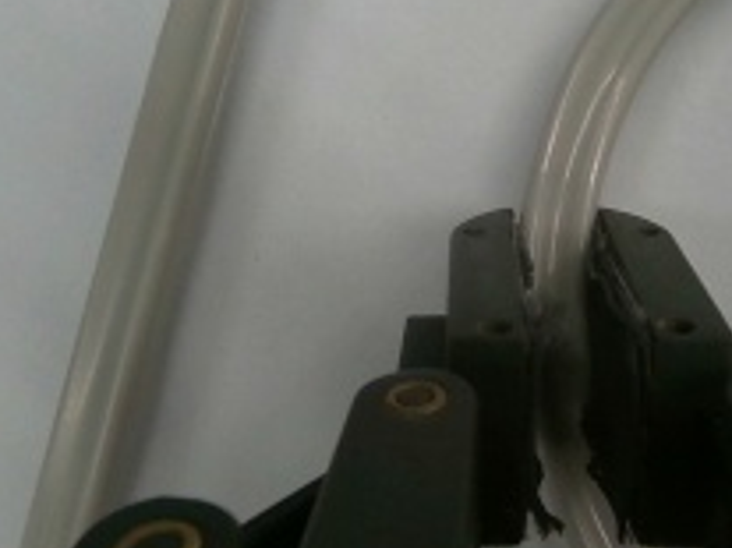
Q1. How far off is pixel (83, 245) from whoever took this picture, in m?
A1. About 0.123 m

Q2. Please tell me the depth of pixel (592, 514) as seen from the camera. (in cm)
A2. About 9.1 cm

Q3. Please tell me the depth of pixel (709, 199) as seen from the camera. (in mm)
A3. About 104 mm

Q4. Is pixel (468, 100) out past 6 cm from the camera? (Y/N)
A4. Y

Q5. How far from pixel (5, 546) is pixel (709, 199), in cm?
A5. About 11.5 cm

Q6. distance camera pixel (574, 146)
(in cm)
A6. About 9.0 cm

